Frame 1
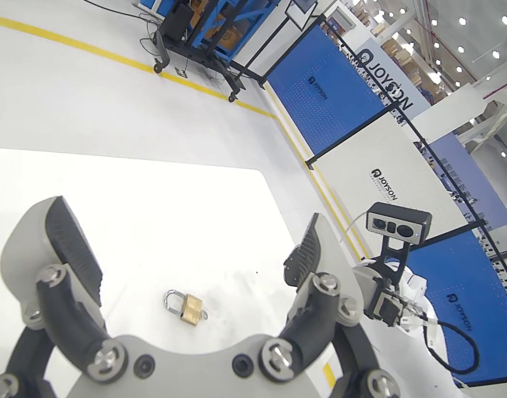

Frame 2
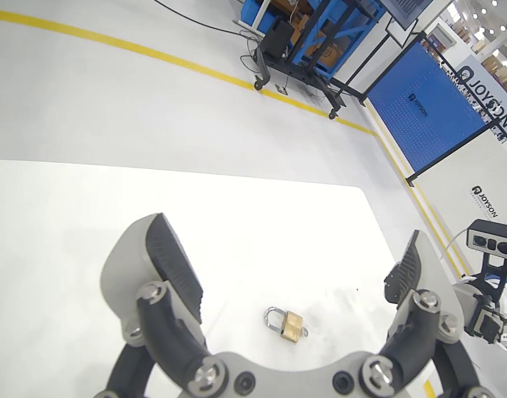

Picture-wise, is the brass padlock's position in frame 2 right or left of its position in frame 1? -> right
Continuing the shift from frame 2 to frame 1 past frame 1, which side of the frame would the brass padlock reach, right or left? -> left
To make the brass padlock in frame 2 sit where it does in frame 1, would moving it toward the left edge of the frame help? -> yes
